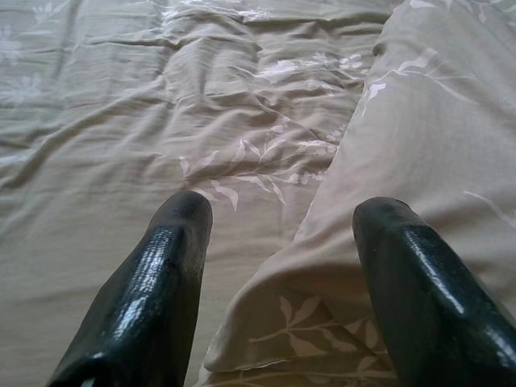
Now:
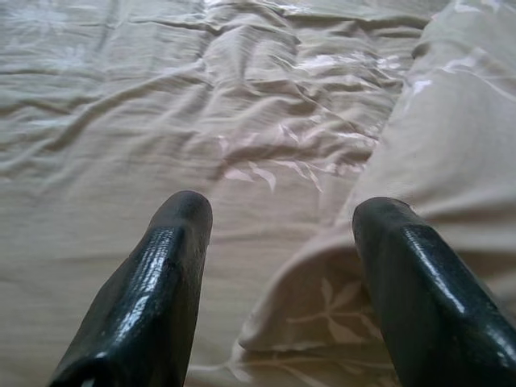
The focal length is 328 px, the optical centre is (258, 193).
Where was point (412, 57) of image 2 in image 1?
[373, 55]
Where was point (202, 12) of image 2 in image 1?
[160, 26]
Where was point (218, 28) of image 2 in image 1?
[176, 42]
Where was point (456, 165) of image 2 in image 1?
[404, 175]
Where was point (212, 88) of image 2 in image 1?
[173, 106]
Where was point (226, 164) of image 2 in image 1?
[189, 184]
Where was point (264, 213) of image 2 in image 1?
[228, 231]
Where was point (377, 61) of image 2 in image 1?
[340, 61]
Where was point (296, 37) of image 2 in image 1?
[256, 44]
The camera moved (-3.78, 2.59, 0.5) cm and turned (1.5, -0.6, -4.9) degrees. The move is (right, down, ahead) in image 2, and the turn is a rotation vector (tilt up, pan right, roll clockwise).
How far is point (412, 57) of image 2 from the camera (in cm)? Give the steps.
Match in image 1: (373, 55)
Lens distortion: small
Without the rotation = (373, 55) rotated by (-1.5, 0.6, 4.9) degrees = (387, 75)
Parallax in x = 387 − 412 = -25 px
Pixels from centre = 387 − 258 = 129 px
Depth = (focal length × move right − pixels from centre × move ahead) ÷ parallax = (328 × (-3.78) − 129 × 0.5) ÷ (-25) = (-1239.84 − 64.5) ÷ (-25) = -1304.34 ÷ (-25) = 52.2 cm
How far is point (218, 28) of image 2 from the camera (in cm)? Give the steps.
Match in image 1: (176, 42)
Lens distortion: small
Without the rotation = (176, 42) rotated by (-1.5, 0.6, 4.9) degrees = (193, 46)
Parallax in x = 193 − 218 = -25 px
Pixels from centre = 193 − 258 = -65 px
Depth = (focal length × move right − pixels from centre × move ahead) ÷ parallax = (328 × (-3.78) − (-65) × 0.5) ÷ (-25) = (-1239.84 − (-32.5)) ÷ (-25) = -1207.34 ÷ (-25) = 48.3 cm
